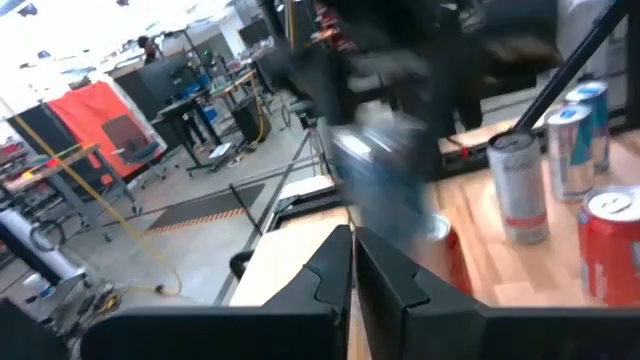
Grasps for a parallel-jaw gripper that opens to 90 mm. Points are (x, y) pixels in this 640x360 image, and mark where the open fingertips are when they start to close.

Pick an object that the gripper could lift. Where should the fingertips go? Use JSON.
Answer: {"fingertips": [[481, 165], [550, 156]]}

